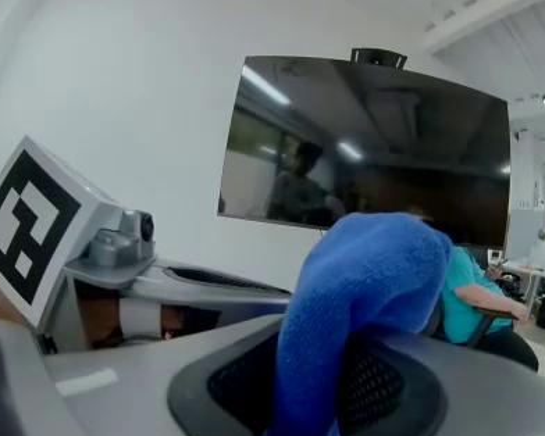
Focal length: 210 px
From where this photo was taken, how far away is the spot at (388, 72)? 65.4 cm
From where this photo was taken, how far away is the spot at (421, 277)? 6.9 cm
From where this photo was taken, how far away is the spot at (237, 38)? 110.7 cm
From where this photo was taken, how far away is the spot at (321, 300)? 7.2 cm
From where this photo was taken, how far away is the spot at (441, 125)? 61.3 cm
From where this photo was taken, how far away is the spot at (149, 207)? 113.2 cm
